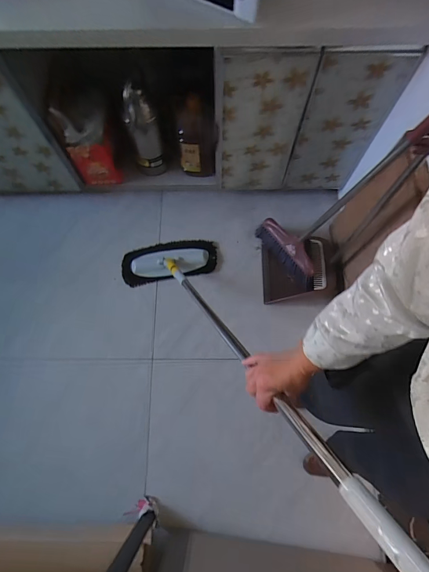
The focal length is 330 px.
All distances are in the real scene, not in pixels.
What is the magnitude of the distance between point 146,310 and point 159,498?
66.4cm

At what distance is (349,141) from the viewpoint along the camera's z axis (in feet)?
3.806

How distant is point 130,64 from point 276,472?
4.962ft

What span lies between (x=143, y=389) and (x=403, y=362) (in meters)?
0.965

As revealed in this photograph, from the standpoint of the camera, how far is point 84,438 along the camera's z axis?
1169 millimetres

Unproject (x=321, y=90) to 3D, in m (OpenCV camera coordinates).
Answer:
(0.310, -0.565, 0.964)

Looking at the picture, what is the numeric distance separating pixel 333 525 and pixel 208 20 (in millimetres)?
1517

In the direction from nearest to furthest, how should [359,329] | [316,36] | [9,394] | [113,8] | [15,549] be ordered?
[359,329]
[316,36]
[113,8]
[15,549]
[9,394]

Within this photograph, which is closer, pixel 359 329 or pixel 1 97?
pixel 359 329

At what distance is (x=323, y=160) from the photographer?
1268 millimetres

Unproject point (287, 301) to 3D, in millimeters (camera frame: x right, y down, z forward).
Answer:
(292, 62, 1335)

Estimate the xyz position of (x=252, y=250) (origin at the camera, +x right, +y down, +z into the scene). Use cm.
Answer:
(16.4, -15.1, 143.5)

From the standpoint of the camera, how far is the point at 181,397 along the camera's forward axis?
1.240 metres

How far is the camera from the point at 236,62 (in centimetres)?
90.1

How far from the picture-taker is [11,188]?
1497 mm

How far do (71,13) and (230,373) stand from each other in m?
1.247

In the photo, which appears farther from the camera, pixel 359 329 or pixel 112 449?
pixel 112 449

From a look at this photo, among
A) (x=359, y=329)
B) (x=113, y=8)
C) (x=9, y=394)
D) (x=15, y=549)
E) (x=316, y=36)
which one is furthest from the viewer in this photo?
(x=9, y=394)

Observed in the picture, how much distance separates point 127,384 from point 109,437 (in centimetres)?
18.2

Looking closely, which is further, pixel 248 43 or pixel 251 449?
pixel 251 449

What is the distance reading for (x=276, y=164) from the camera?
1304 mm

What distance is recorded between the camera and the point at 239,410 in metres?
1.227

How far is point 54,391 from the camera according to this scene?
1.239 m
